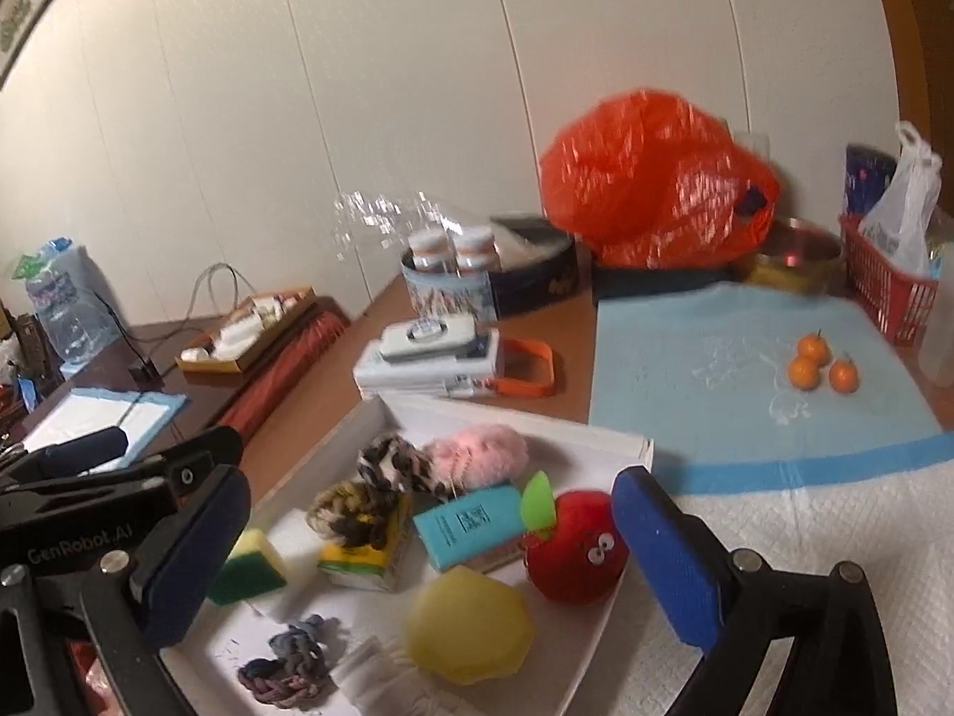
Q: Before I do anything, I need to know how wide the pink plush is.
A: Around 4.2cm, I'd say.
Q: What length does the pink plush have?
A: Around 6.8cm, longest side.
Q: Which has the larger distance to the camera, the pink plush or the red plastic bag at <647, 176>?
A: Farther: the red plastic bag
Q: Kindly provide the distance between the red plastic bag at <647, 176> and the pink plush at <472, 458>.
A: About 38.4cm apart.
